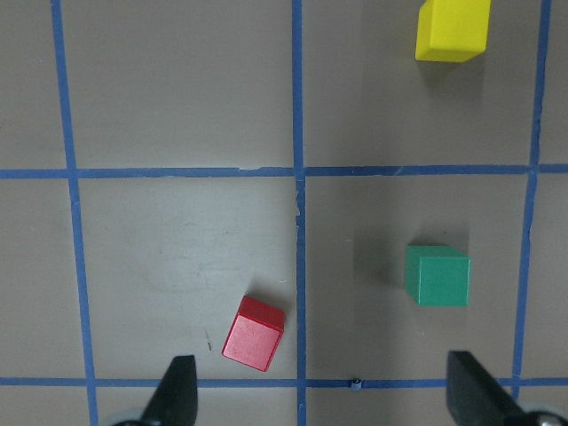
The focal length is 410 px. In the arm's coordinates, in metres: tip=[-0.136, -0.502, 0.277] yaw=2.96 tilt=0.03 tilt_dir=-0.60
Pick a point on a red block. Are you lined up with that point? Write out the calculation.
Red block: pixel (257, 328)
Spot straight below the gripper: (306, 241)
Offset right in the image ≈ -0.050 m
Offset up in the image ≈ -0.078 m
Image right, in the arm's axes = (cos(yaw), sin(yaw)) = (cos(2.96), sin(2.96)) = (-0.984, 0.181)
Image up, in the arm's axes = (-sin(yaw), cos(yaw)) = (-0.181, -0.984)
Move = offset right · image right + offset up · image up = -0.050 · (-0.984, 0.181) + (-0.078) · (-0.181, -0.984) = (0.063, 0.068) m
Goal = tip + move = (-0.136, -0.502) + (0.063, 0.068) = (-0.073, -0.434) m
Distance to move = √(0.063² + 0.068²) = 0.093 m
Lined up (within 0.02 m)? 0.093 ≥ 0.02, so no
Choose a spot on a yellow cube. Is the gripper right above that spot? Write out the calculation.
Yellow cube: pixel (453, 26)
Spot straight below the gripper: (306, 241)
Offset right in the image ≈ 0.131 m
Offset up in the image ≈ 0.198 m
Image right, in the arm's axes = (cos(yaw), sin(yaw)) = (cos(2.96), sin(2.96)) = (-0.984, 0.181)
Image up, in the arm's axes = (-sin(yaw), cos(yaw)) = (-0.181, -0.984)
Move = offset right · image right + offset up · image up = 0.131 · (-0.984, 0.181) + 0.198 · (-0.181, -0.984) = (-0.165, -0.171) m
Goal = tip + move = (-0.136, -0.502) + (-0.165, -0.171) = (-0.301, -0.673) m
Distance to move = √((-0.165)² + (-0.171)²) = 0.238 m
Lined up (within 0.02 m)? 0.238 ≥ 0.02, so no
